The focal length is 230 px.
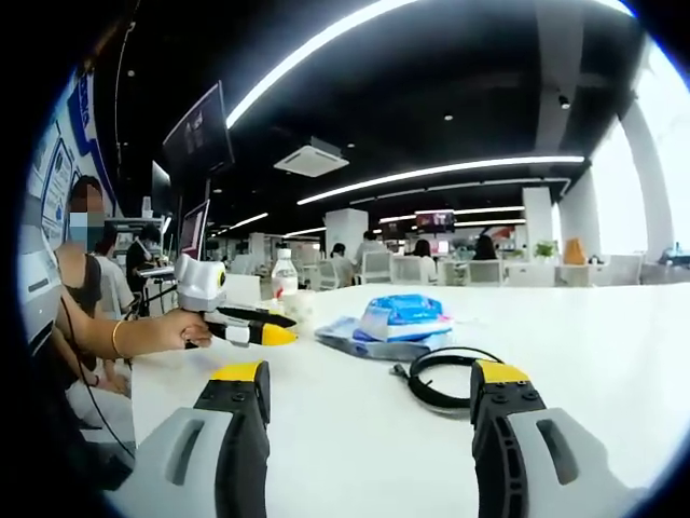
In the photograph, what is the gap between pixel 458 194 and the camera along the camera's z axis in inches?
210.25

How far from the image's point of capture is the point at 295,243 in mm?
5415

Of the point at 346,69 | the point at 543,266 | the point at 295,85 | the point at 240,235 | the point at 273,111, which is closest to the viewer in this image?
the point at 346,69

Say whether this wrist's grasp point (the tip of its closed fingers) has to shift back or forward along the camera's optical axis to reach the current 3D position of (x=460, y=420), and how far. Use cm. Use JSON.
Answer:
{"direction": "forward", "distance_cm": 3.7}

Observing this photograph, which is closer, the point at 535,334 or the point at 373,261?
the point at 535,334

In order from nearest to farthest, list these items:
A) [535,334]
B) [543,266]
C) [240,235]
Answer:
[535,334] < [543,266] < [240,235]

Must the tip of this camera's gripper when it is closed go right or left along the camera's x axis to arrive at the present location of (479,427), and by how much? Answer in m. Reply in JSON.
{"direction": "right", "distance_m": 0.027}

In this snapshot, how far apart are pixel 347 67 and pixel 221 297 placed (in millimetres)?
2541

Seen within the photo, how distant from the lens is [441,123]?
2.777m

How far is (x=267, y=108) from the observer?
89.35 inches

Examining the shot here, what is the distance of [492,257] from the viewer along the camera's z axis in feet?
7.800

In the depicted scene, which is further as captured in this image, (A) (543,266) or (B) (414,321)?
(A) (543,266)

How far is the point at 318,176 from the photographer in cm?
466.3

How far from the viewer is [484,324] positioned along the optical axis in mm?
445

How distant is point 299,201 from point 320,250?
135.0 centimetres

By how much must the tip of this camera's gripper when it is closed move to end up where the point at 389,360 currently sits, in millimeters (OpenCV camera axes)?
(21, 90, 190)

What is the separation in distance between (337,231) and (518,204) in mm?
4630

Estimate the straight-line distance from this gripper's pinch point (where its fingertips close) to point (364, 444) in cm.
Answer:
9.8

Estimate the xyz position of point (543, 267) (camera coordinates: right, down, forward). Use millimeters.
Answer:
(2511, 62, 2576)

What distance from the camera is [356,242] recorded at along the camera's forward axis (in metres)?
5.434

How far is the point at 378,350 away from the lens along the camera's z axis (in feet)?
1.054

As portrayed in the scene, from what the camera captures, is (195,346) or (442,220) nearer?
(195,346)

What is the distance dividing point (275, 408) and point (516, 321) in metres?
0.500

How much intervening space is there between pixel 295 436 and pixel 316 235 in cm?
563.5

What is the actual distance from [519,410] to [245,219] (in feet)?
19.337

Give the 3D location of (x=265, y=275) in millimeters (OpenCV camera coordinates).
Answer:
(-2422, 307, 5044)

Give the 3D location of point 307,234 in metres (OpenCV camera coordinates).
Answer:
(-1.498, -0.696, 5.543)
